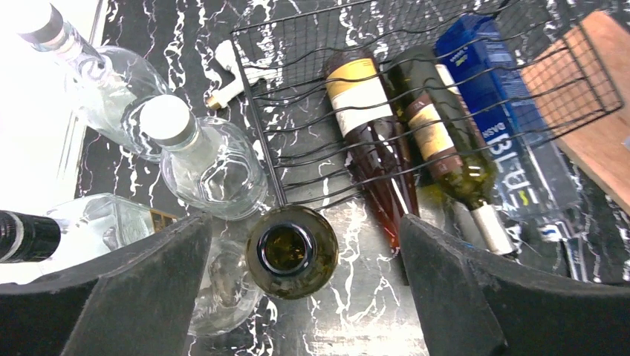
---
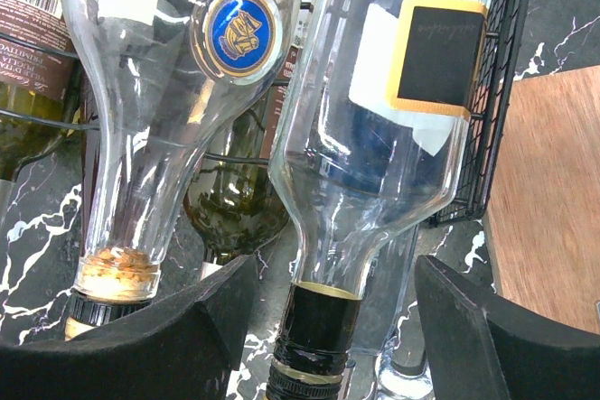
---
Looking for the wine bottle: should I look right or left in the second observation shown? Left.
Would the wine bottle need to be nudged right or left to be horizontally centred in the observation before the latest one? Left.
